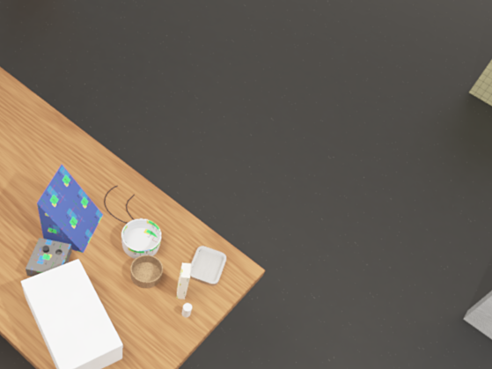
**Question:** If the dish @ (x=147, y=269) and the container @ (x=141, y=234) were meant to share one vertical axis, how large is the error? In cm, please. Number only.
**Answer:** 8.8

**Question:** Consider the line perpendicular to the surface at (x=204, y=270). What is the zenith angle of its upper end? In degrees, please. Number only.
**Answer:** 0

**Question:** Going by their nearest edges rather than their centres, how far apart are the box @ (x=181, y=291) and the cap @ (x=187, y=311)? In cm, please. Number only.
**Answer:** 2.6

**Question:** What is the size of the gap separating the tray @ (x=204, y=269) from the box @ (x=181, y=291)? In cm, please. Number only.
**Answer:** 2.3

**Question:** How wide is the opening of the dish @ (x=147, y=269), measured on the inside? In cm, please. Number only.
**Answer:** 6.9

